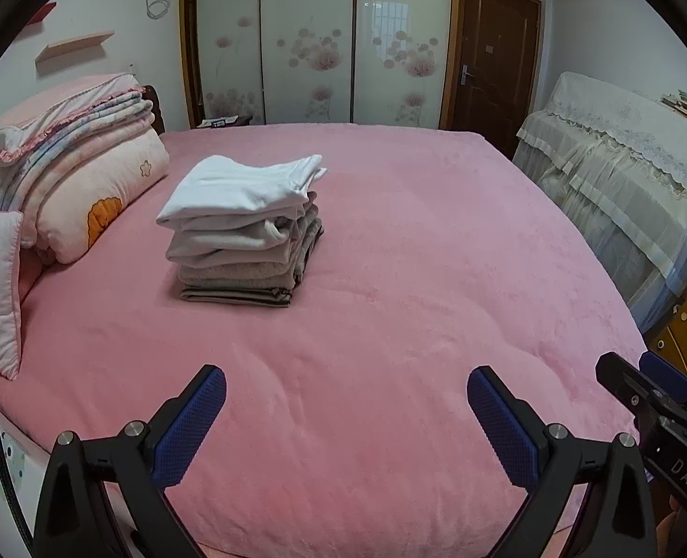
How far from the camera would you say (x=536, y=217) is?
2.340 feet

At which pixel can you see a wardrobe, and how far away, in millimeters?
[317,48], 1638 millimeters

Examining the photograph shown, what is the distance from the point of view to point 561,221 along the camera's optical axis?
2.346 ft

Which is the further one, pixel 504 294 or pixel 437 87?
pixel 437 87

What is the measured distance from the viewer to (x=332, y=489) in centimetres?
26.5

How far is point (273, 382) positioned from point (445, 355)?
0.819ft

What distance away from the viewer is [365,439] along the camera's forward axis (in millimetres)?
311

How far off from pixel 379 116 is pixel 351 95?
10.99 inches

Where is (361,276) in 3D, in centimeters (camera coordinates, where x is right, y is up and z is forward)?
(3.2, 0.4, 52.1)

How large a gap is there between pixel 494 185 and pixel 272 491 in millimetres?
1015

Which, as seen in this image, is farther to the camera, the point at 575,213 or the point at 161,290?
the point at 575,213

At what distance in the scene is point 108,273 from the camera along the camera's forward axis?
20.73 inches

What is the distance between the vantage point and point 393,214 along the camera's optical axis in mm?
686

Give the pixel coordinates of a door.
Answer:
[490, 58]

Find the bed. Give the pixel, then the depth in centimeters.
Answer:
[392,297], 48.2 centimeters

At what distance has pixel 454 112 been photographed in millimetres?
2355

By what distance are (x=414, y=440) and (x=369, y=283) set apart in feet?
0.918

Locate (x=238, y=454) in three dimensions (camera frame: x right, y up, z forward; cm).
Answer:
(-12.8, -21.4, 28.9)

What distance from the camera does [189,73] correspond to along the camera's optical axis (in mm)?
1735

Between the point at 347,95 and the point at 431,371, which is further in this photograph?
the point at 347,95
